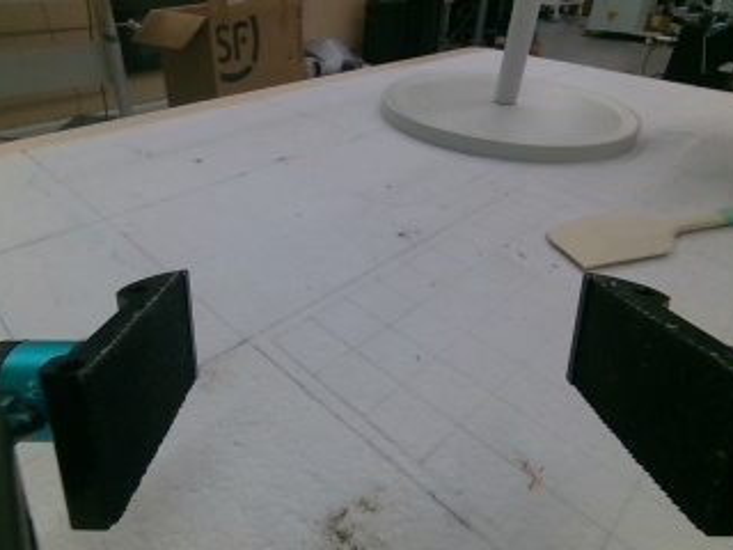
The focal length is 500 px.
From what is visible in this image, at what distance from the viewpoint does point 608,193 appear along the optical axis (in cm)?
31.6

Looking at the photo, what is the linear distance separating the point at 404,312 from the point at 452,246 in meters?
0.061

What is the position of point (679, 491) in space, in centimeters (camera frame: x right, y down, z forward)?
(4.7, 3.3, 7.7)

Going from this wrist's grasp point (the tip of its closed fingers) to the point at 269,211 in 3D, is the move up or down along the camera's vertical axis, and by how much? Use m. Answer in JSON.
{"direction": "up", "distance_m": 0.042}

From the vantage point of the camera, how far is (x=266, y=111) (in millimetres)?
417

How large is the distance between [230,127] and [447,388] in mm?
291

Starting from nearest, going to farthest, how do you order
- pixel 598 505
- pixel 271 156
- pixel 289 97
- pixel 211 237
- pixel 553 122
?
pixel 598 505, pixel 211 237, pixel 271 156, pixel 553 122, pixel 289 97

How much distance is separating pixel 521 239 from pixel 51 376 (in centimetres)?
23.6

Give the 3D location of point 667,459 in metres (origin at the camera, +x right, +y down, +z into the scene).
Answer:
(0.047, 0.029, 0.080)

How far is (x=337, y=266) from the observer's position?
0.230 m

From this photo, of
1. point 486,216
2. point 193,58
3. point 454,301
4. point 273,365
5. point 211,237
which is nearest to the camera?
point 273,365

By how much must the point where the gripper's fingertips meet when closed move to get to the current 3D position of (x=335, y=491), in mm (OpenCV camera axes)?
(-11, 53, 25)

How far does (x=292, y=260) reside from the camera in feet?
0.763

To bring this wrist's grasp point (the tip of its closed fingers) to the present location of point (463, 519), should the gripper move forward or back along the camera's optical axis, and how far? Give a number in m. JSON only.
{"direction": "forward", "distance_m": 0.022}

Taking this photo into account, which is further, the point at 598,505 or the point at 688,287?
the point at 688,287

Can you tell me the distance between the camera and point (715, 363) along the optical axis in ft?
0.228

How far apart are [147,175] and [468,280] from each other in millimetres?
206

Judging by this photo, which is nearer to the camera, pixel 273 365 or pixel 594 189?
pixel 273 365

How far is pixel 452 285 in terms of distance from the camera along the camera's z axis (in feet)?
0.737

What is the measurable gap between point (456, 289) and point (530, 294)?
0.032 metres

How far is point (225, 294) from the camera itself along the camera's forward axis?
0.684 feet

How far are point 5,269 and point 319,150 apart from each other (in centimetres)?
20.6

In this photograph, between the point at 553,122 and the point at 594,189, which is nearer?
the point at 594,189

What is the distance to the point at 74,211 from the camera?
0.258m

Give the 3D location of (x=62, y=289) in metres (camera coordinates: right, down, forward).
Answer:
(-0.129, 0.006, 0.203)

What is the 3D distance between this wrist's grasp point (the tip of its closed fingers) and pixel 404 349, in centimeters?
7.8

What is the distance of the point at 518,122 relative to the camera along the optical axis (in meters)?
0.386
